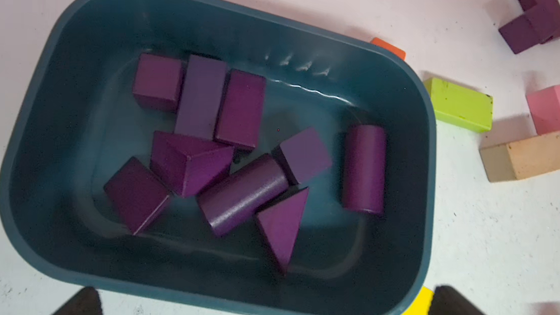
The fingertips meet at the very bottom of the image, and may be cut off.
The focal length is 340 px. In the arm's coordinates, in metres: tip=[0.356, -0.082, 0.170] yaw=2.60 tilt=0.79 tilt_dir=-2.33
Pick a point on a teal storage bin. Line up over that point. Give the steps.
Teal storage bin: at (407, 238)
Spot straight below the gripper: (221, 258)
Gap right in the image ≈ 0.115 m
Gap up in the image ≈ 0.012 m
Image right, in the arm's axes = (cos(yaw), sin(yaw)) = (cos(2.60), sin(2.60)) = (-0.857, 0.516)
Image up, in the arm's axes = (-sin(yaw), cos(yaw)) = (-0.516, -0.857)
Move = gap right × image right + gap up × image up = 0.115 × (-0.857, 0.516) + 0.012 × (-0.516, -0.857) = (-0.105, 0.049) m
New position = tip + move = (0.356, -0.082) + (-0.105, 0.049) = (0.251, -0.033) m
Length of the move = √((-0.105)² + 0.049²) = 0.116 m
Lined up already (within 0.02 m)? 0.116 ≥ 0.02, so no
